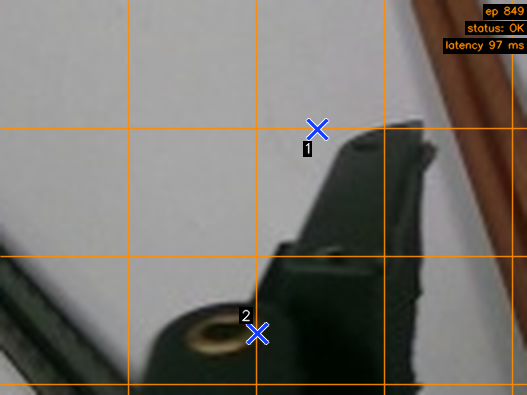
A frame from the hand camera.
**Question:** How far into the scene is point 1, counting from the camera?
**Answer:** 17.8 cm

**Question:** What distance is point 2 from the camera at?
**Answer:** 7.1 cm

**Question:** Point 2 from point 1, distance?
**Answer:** 11.0 cm

